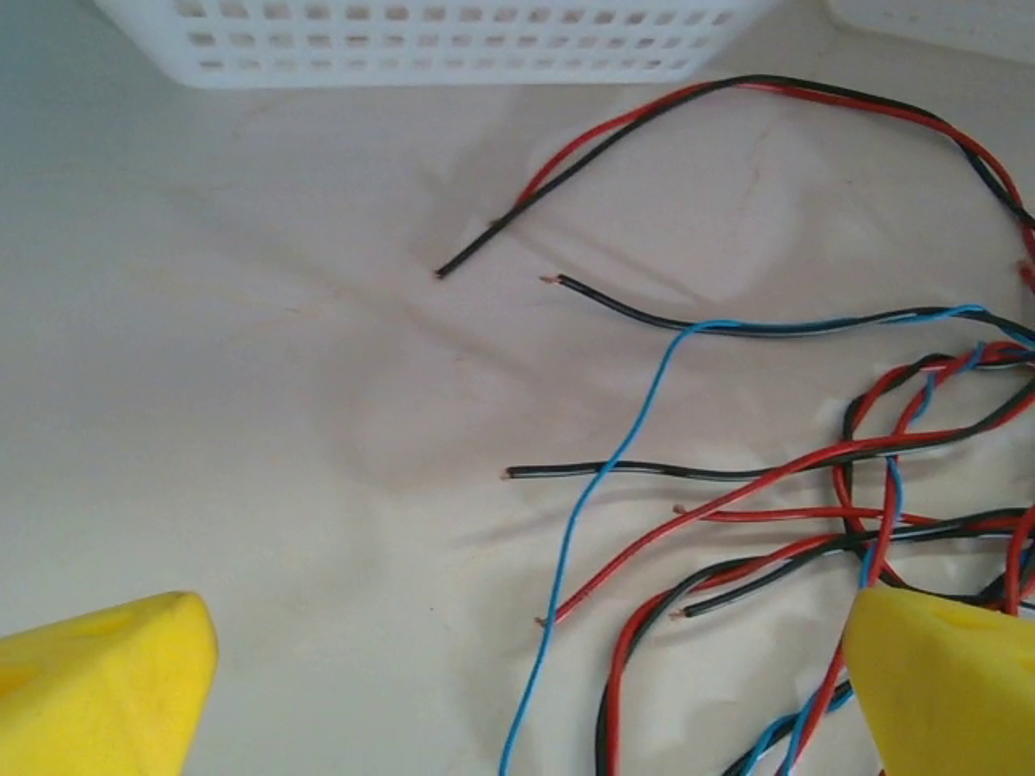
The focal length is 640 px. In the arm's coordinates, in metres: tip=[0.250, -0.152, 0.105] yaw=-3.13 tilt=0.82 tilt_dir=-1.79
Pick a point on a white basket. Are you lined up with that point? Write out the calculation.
White basket: pixel (220, 44)
Where the gripper would land if lowered vertically: (451, 619)
Gap right in the image ≈ -0.073 m
Gap up in the image ≈ 0.149 m
Image right, in the arm's axes = (cos(yaw), sin(yaw)) = (cos(-3.13), sin(-3.13)) = (-1.000, -0.012)
Image up, in the arm's axes = (-sin(yaw), cos(yaw)) = (0.012, -1.000)
Move = gap right · image right + gap up · image up = -0.073 · (-1.000, -0.012) + 0.149 · (0.012, -1.000) = (0.075, -0.148) m
Target = tip + move = (0.250, -0.152) + (0.075, -0.148) = (0.325, -0.300) m
Length of the move = √(0.075² + (-0.148)²) = 0.166 m
Lined up (within 0.02 m)? 0.166 ≥ 0.02, so no
